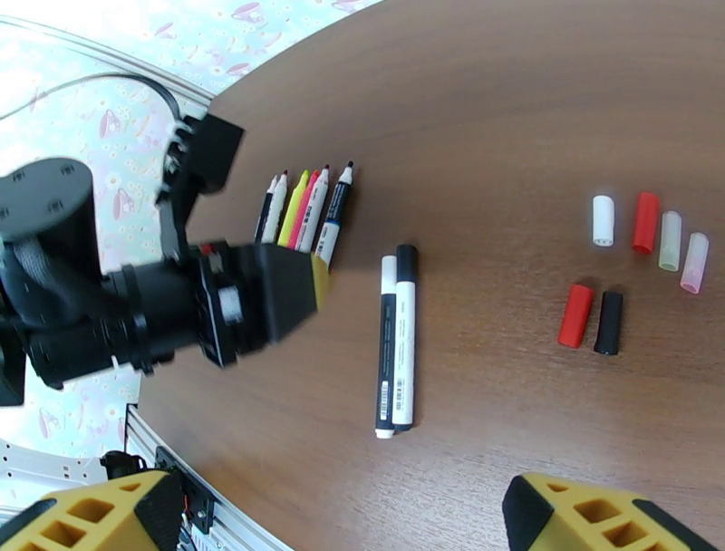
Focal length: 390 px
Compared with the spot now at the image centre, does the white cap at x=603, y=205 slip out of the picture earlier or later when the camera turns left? earlier
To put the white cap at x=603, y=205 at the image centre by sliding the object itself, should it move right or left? left
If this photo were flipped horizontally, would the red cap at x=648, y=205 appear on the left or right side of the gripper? left
